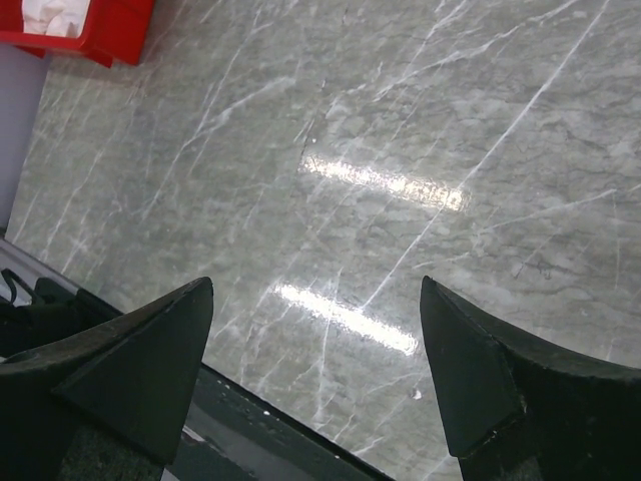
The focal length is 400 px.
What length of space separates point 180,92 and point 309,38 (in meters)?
0.178

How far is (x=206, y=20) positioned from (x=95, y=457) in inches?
19.55

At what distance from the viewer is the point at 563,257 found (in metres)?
0.279

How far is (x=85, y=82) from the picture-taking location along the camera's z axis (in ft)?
1.842

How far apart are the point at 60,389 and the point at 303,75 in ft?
1.235

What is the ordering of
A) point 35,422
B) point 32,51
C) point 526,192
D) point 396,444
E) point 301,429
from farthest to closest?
1. point 32,51
2. point 301,429
3. point 396,444
4. point 526,192
5. point 35,422

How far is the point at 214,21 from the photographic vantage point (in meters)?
0.454

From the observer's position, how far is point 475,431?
0.092m

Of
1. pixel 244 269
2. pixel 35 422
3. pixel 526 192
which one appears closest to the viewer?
pixel 35 422

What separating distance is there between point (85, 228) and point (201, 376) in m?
0.278

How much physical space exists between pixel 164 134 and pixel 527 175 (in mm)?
400

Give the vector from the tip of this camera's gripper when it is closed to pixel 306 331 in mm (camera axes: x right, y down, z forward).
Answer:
(-14, 67, 216)

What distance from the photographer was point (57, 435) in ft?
0.216

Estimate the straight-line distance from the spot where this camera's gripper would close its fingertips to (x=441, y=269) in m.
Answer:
0.192

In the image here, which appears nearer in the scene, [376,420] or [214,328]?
[376,420]

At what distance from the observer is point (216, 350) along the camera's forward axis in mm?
412

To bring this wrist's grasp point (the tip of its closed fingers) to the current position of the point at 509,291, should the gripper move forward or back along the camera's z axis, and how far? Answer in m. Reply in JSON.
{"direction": "forward", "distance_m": 0.143}

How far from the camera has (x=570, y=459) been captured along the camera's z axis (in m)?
0.060

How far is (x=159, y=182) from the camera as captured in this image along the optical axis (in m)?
0.472

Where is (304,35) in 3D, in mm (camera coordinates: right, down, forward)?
(-24, -205, 395)

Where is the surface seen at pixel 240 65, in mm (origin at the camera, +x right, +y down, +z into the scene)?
(-96, -190, 430)

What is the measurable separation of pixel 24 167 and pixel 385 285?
62.0cm

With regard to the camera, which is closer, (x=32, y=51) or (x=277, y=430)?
(x=277, y=430)

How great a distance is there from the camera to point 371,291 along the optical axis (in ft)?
1.119

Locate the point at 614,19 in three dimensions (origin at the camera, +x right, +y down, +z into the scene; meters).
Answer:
(0.203, -0.156, 0.277)

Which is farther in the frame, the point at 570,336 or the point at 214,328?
the point at 214,328

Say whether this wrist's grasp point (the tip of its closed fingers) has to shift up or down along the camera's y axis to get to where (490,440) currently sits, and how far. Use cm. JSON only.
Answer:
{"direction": "down", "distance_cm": 2.5}
